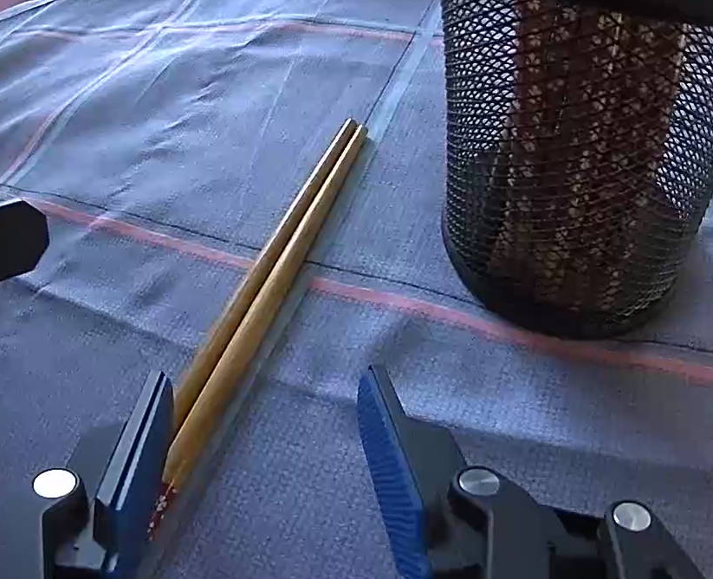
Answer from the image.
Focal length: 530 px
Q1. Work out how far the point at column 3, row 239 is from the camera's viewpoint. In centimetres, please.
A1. Approx. 9.7 centimetres.

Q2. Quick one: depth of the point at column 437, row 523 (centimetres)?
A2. Approx. 7.7 centimetres.

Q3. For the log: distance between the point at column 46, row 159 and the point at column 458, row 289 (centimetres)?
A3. Approx. 19.3 centimetres.

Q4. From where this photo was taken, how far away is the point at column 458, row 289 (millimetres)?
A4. Approx. 149 millimetres.

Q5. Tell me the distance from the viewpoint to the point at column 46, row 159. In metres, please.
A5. Approx. 0.212 metres.

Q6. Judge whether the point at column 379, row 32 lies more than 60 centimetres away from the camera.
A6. No.

